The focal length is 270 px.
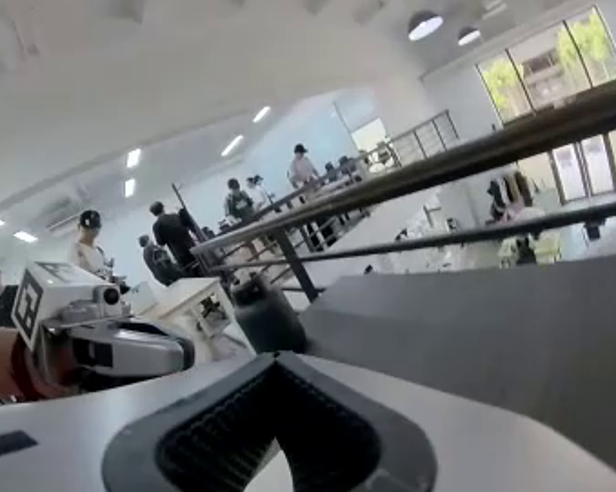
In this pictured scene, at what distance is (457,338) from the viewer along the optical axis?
0.467 meters

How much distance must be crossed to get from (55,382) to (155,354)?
10.8 cm

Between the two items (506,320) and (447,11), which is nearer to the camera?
(506,320)

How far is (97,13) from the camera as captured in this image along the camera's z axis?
5.480ft

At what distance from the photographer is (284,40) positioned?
3.220m

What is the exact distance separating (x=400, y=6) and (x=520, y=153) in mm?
5448

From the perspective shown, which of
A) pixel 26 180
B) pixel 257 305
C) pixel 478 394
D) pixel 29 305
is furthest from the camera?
pixel 26 180

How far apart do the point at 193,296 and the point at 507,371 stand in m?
1.821

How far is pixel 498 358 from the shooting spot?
1.246ft

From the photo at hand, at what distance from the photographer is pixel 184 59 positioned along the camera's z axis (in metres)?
2.399

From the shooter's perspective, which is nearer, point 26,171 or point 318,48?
point 26,171

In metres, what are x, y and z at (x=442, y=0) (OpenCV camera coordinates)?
(2.728, -4.613, 3.870)

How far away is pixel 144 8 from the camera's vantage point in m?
1.883

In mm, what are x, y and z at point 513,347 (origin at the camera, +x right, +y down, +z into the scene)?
(327, 165, 379)

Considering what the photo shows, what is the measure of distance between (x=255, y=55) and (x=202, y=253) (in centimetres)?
258.0

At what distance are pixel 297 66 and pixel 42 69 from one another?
10.014 ft

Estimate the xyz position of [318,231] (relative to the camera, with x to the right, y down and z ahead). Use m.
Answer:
(0.150, -0.196, 3.715)

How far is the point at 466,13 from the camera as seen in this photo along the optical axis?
12.828 feet

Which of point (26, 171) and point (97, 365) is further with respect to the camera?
point (26, 171)

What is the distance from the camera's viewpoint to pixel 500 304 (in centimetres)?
47.6

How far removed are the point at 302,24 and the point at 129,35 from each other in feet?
8.457

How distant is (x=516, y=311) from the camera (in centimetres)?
43.7

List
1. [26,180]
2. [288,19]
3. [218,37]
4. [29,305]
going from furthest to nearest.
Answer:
[288,19]
[218,37]
[26,180]
[29,305]
